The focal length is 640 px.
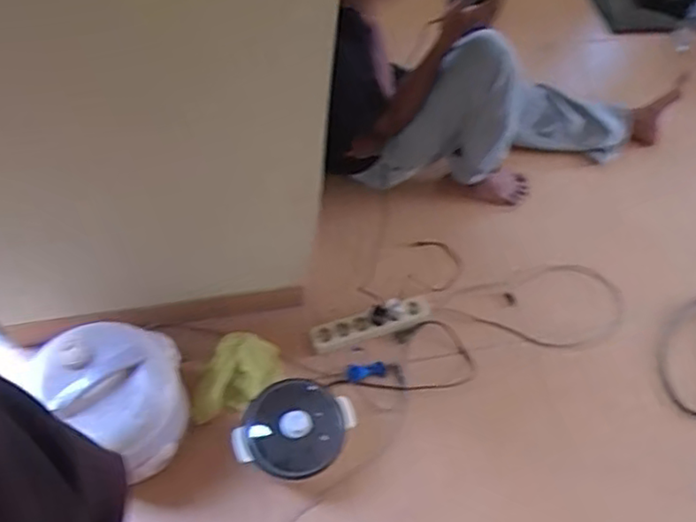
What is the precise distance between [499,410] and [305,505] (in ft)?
1.563

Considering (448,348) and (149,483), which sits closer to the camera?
(149,483)

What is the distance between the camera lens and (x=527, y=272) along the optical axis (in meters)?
1.630

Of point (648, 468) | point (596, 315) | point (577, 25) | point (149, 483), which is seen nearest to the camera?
point (149, 483)

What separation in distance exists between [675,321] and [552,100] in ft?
2.228

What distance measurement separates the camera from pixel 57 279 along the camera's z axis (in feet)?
4.530

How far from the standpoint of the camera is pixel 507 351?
4.960ft

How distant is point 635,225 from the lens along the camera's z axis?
1716 millimetres

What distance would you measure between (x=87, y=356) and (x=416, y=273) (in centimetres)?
76.4

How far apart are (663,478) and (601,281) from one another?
506 mm

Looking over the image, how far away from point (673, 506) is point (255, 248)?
1103mm

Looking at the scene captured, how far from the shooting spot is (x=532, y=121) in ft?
5.679

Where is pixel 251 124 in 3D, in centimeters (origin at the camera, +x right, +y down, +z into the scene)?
(-15.8, -22.6, 107.2)

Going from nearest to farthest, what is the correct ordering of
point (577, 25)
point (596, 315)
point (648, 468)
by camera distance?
point (648, 468), point (596, 315), point (577, 25)

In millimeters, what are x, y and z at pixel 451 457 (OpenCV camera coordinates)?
(225, 426, 1379)

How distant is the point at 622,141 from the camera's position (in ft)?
5.834

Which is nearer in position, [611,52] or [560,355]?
[560,355]

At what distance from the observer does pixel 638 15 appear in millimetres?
2009

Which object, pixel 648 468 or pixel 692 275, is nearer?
pixel 648 468

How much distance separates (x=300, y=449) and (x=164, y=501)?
0.274 meters

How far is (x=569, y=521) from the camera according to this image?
135.3 cm

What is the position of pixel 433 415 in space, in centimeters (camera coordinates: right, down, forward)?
(19.1, 34.3, 141.6)

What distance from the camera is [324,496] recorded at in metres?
1.319
